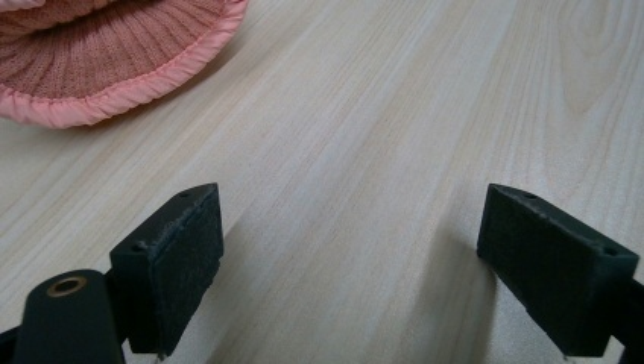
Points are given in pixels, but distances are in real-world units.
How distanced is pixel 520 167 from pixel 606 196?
0.097 ft

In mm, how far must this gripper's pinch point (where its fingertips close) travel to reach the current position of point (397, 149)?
27

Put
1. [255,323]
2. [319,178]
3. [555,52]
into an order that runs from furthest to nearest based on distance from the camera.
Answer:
[555,52] → [319,178] → [255,323]

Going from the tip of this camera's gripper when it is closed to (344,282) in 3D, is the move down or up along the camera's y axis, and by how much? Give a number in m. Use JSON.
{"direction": "down", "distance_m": 0.024}

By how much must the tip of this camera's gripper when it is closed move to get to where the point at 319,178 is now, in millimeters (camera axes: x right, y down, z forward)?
(-11, -8, 3)

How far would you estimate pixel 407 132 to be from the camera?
0.125 metres

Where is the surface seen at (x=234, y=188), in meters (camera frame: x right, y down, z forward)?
(-0.030, 0.003, 0.114)

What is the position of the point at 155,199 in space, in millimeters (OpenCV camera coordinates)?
(-56, 6, 112)

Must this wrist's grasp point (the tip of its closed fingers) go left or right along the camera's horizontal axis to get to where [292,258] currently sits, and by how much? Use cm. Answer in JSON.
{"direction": "left", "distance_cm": 1.9}

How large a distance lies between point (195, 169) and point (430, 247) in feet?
0.278

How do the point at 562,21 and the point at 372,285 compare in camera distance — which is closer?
the point at 372,285

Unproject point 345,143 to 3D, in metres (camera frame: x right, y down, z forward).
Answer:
(0.009, -0.014, 0.123)

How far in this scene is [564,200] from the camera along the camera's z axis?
0.112m

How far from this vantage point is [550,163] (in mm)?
119

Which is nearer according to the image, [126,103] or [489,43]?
[126,103]

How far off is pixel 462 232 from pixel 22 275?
0.138 m

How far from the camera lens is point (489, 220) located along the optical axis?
84mm

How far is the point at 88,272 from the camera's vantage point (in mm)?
61

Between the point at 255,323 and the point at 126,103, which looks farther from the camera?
the point at 126,103

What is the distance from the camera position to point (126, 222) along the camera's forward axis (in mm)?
108

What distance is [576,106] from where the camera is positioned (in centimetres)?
13.2

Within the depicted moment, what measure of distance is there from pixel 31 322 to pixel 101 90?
0.091 metres

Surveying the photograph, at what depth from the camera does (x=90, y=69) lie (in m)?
0.113

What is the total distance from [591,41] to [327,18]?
0.122 meters

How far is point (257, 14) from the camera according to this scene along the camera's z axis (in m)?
0.158

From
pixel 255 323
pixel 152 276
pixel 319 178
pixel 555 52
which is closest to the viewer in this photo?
pixel 152 276

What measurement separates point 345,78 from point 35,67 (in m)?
0.107
